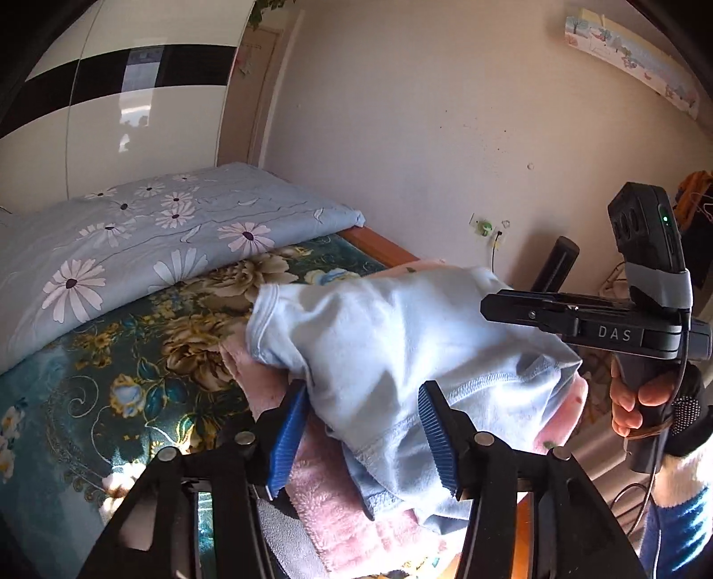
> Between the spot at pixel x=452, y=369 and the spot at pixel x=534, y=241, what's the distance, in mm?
around 1656mm
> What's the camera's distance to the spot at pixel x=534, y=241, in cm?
around 138.8cm
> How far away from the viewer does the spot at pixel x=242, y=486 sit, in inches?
around 2.2in
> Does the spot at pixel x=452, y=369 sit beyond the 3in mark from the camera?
yes
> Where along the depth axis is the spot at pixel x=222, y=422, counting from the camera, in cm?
around 32.4cm
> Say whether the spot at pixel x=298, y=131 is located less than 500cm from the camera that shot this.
yes
